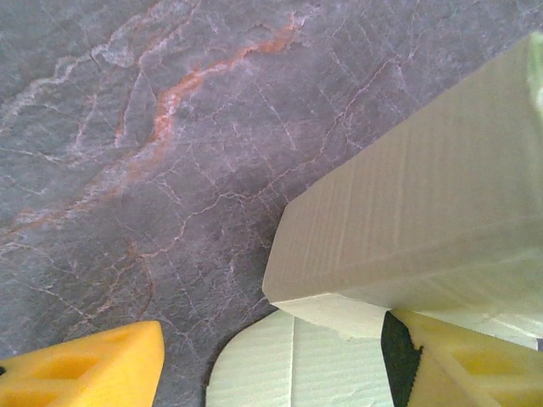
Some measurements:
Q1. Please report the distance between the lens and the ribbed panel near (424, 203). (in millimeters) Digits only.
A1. 69

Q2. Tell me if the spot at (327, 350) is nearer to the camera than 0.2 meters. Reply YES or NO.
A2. YES

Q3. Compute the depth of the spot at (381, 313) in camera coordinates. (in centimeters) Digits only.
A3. 9.9

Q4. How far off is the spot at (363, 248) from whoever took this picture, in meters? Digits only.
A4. 0.082

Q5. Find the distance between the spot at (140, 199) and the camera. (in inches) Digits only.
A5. 4.8

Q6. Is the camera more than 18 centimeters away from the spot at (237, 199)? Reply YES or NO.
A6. NO

